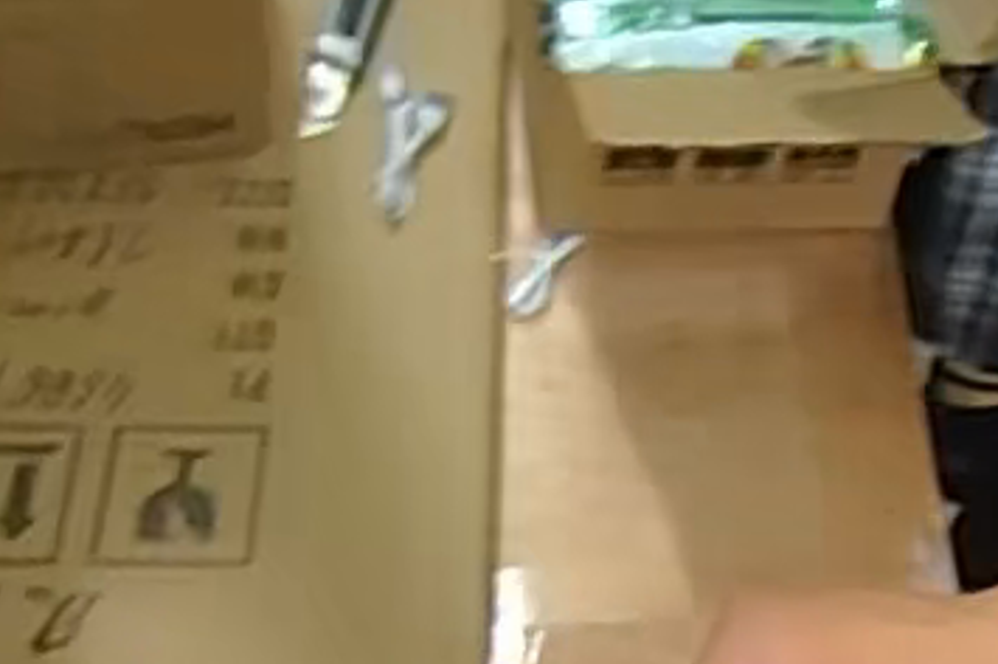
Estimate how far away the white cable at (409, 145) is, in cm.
82.4
